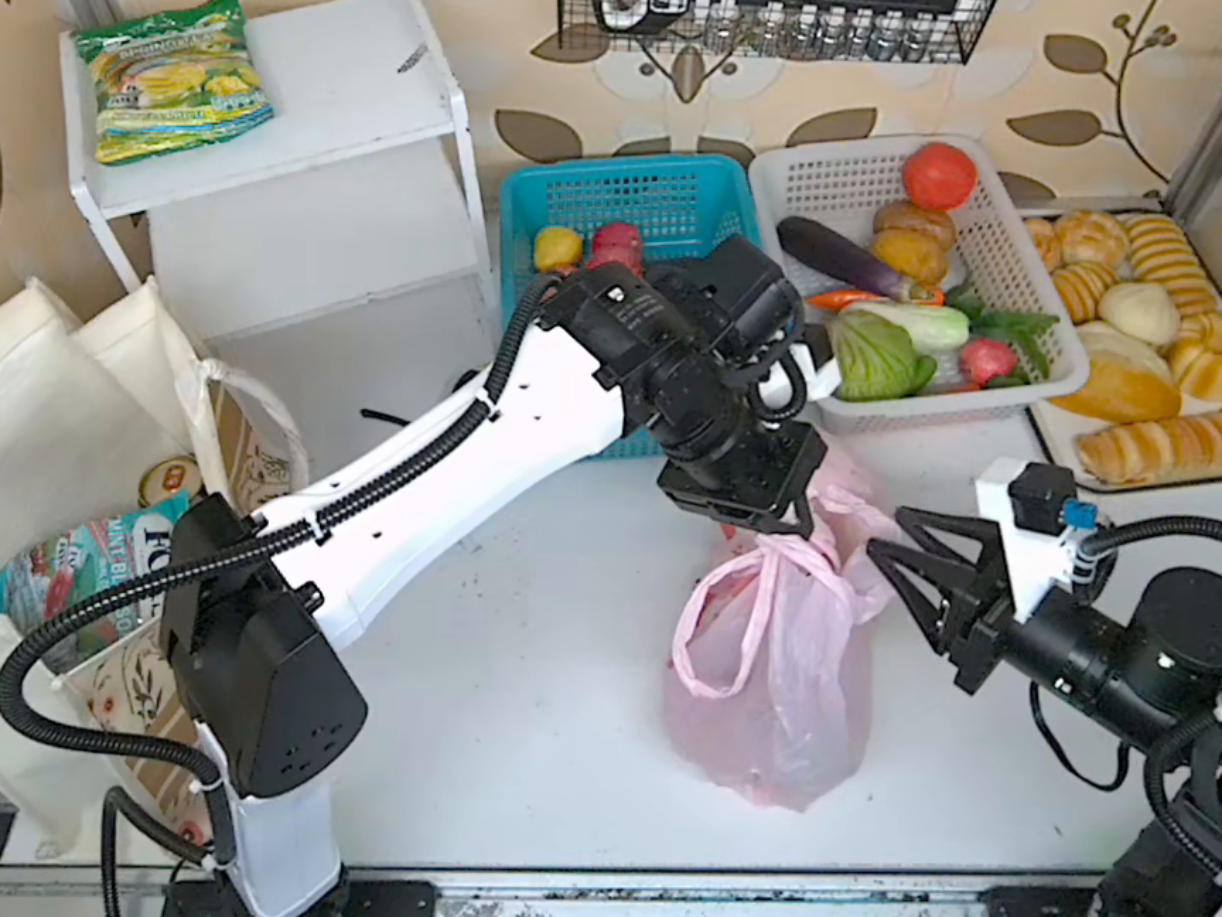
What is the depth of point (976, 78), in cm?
113.3
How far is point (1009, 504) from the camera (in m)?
0.589
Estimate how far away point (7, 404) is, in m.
0.782
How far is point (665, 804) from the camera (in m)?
0.817
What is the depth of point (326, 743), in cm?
49.1
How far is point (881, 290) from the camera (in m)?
1.078
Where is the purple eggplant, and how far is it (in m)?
(863, 269), 1.109 m
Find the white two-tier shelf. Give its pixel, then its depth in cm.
(251, 164), 80.4 cm
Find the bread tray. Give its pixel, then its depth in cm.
(1178, 388), 103.2 cm
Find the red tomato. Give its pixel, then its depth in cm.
(938, 176), 111.2 cm
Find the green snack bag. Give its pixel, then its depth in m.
(173, 81), 0.807 m
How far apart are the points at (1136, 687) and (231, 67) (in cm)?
75.3
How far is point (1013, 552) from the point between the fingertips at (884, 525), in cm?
10.9
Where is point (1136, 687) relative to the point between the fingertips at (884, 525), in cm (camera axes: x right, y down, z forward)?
9.9, 5.7, -13.8
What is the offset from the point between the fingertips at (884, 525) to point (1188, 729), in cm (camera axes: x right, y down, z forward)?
11.0, 6.8, -16.8
